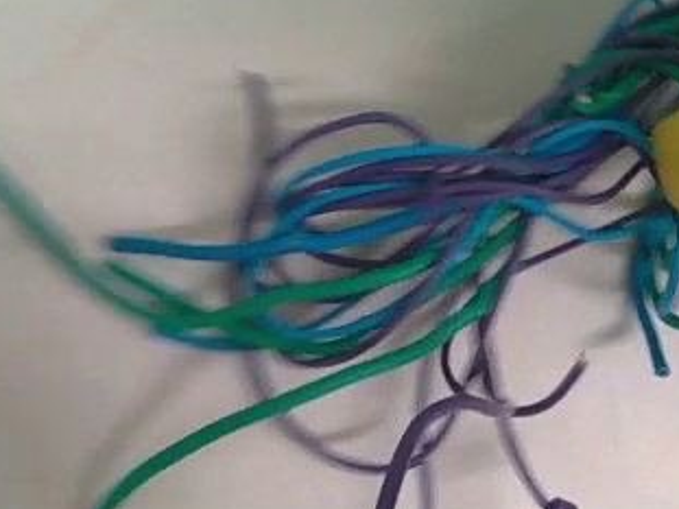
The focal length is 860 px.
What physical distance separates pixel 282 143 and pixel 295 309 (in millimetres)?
34

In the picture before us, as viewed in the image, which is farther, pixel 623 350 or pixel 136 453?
pixel 623 350

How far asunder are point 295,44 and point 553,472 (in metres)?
0.105

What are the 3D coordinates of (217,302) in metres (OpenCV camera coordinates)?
(-0.023, 0.009, 0.164)

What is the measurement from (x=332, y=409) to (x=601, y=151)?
7.3cm

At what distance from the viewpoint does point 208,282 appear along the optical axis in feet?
0.540

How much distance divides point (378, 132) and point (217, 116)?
0.113 ft

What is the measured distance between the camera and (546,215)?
17.6cm

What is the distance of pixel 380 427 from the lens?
170 mm

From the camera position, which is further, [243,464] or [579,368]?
[579,368]

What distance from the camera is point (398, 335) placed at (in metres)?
0.173

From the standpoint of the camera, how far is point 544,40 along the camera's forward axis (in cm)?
20.1

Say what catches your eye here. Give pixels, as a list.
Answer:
- cables (380, 228)

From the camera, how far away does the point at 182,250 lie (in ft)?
0.529

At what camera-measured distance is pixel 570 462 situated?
0.183m

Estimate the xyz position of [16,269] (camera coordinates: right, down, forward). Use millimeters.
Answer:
(-57, 3, 154)

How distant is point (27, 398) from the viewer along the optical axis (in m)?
0.151
